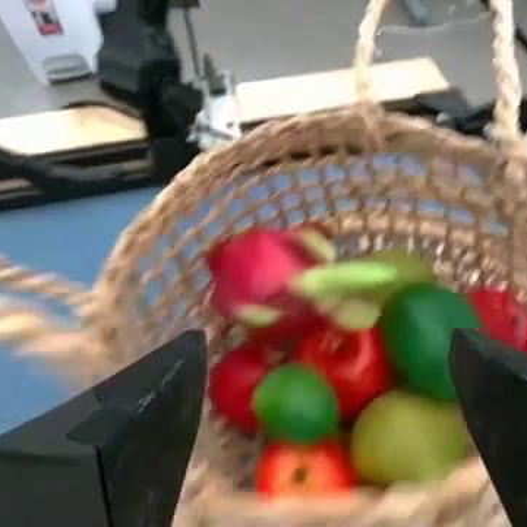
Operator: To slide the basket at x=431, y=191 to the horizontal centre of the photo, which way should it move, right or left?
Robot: Left
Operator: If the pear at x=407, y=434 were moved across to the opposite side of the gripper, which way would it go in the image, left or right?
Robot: Left
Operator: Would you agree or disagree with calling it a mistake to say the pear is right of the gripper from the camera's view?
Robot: Disagree
